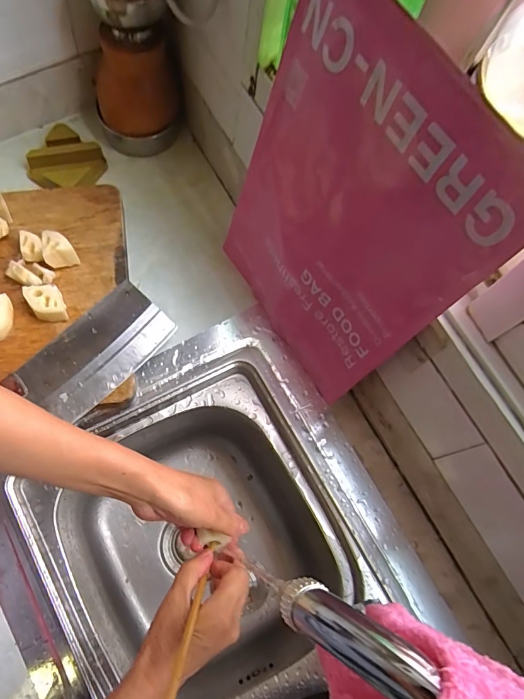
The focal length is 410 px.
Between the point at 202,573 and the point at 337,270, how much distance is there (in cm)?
33.0

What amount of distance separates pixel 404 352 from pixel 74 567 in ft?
1.46

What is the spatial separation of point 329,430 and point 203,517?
232mm

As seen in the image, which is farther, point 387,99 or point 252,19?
point 252,19

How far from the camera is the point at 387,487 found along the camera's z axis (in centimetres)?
50.5

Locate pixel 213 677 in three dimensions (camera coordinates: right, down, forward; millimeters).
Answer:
(-61, 436, 459)

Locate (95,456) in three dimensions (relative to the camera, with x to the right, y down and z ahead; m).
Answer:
(-0.133, 0.087, 0.300)

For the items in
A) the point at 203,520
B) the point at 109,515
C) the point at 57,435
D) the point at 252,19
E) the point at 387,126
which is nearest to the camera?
the point at 57,435

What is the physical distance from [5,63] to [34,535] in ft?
1.98

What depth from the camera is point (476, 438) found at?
0.39 metres

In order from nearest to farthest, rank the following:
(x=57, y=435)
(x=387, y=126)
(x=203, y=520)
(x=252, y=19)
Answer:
(x=57, y=435), (x=203, y=520), (x=387, y=126), (x=252, y=19)

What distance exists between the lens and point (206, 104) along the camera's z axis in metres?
0.62

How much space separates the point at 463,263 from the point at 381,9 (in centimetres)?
18.5

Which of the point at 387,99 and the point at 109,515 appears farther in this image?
the point at 109,515

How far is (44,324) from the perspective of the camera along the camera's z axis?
49.1 cm

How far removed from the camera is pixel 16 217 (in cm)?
54.3

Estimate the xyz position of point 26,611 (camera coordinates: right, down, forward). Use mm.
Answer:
(-265, 296, 377)

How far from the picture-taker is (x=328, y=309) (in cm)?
48.5

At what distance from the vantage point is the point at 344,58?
38.8cm

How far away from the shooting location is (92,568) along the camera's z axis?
0.49 metres

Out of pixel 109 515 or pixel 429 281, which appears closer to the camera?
pixel 429 281

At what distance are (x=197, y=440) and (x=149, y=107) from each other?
45.9 cm

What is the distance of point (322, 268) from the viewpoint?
474 millimetres
